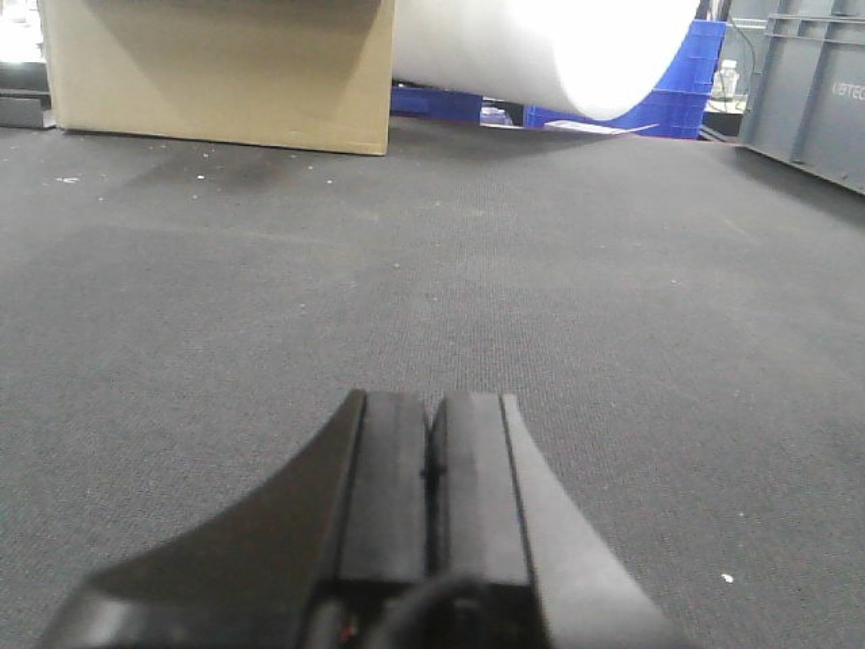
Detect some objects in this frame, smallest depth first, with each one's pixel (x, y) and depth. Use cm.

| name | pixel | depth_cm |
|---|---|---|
| cardboard box | [315, 75] | 91.1 |
| gray plastic crate | [806, 108] | 102.3 |
| white cylindrical roll | [592, 58] | 103.7 |
| blue plastic crate | [429, 103] | 127.6 |
| blue plastic crate | [694, 66] | 146.2 |
| blue plastic crate | [671, 114] | 149.9 |

